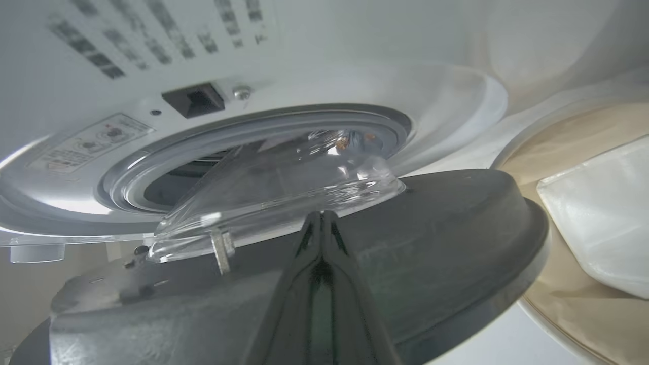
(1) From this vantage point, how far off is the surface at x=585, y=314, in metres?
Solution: I'd estimate 0.294 m.
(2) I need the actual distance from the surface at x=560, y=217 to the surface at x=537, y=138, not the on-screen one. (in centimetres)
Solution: My estimate is 16.4 cm.
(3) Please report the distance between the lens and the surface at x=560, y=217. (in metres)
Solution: 0.327 m.
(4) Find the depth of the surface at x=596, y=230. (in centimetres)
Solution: About 29.7 cm from the camera.
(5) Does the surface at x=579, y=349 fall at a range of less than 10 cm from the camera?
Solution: No.
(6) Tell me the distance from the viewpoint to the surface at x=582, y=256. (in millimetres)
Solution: Around 311 mm.
